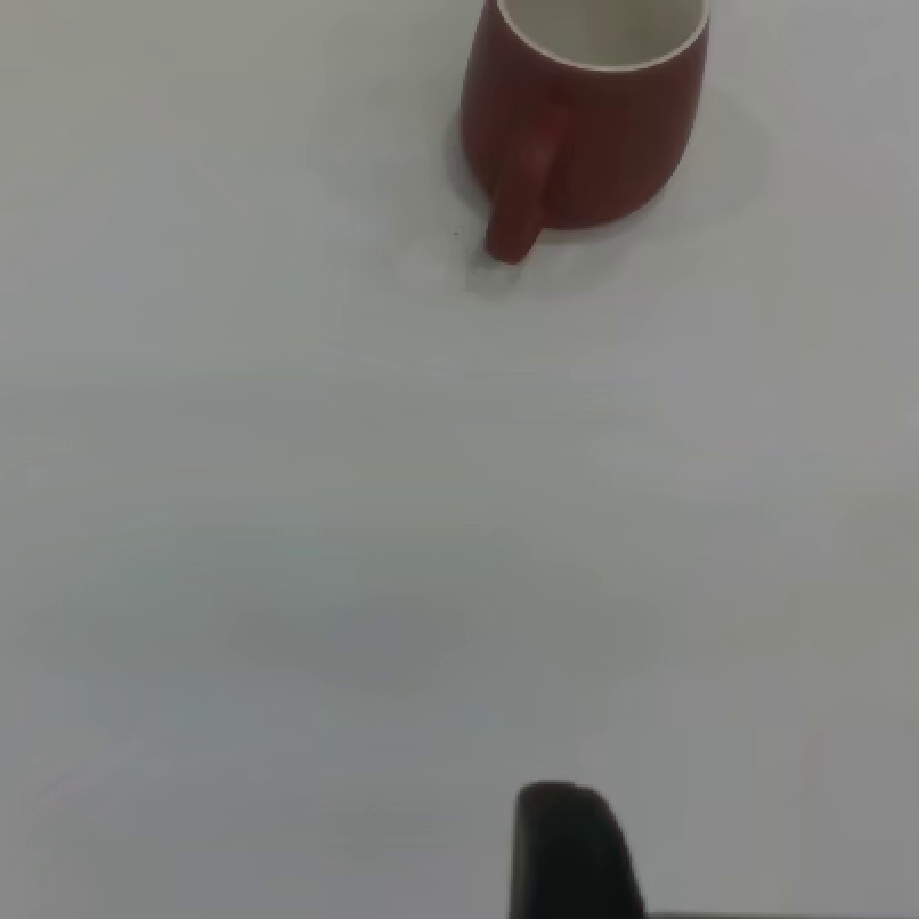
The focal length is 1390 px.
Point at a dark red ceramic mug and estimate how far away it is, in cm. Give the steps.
Position in the image: (580, 96)
Endpoints: (461, 131), (689, 131)
Size in pixels = 689 - 461 = 228 px
Real size ≈ 9.0 cm
Depth = focal length * real size / size in pixels = 1390 * 9.0 / 228 = 54.9 cm
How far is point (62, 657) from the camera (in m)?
0.489
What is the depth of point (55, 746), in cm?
47.5
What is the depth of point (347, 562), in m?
0.505
